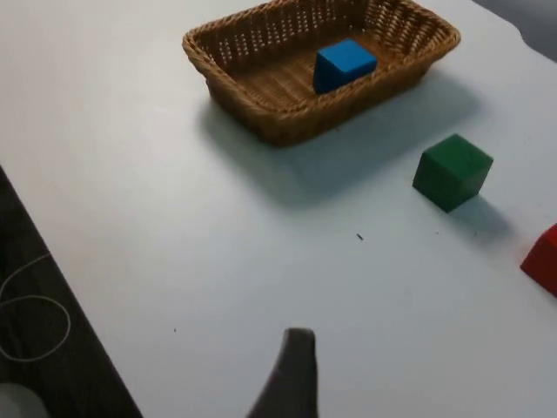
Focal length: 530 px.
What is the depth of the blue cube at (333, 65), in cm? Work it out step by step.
True size ≈ 6.5 cm
Endpoints: (314, 75), (367, 50)
Apparent size = √((367 − 314)² + (75 − 50)²) = 59 px
Distance from the camera = focal length × true size / apparent size = 530 × 6.5 / 59 = 58.4 cm
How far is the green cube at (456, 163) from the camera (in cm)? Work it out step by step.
True size ≈ 6.8 cm
Endpoints: (431, 201), (471, 143)
Apparent size = √((471 − 431)² + (201 − 143)²) = 70 px
Distance from the camera = focal length × true size / apparent size = 530 × 6.8 / 70 = 51.5 cm
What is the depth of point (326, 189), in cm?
55.3
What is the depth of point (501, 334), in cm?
45.3
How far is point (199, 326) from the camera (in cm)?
44.6
